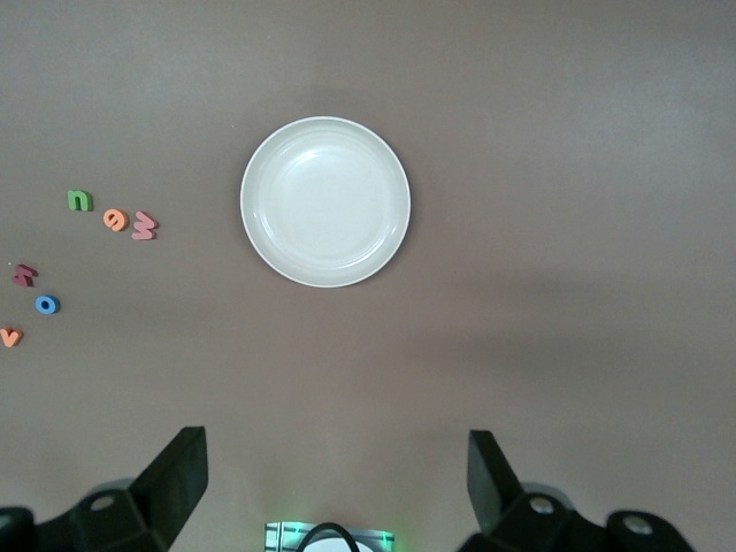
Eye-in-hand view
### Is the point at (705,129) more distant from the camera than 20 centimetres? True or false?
true

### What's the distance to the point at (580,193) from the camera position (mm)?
539 millimetres

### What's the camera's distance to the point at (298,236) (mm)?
548 millimetres

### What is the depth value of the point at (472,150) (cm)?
52.7 centimetres

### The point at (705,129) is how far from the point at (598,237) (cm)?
16.9 centimetres

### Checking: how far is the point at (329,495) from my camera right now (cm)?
65.8 centimetres

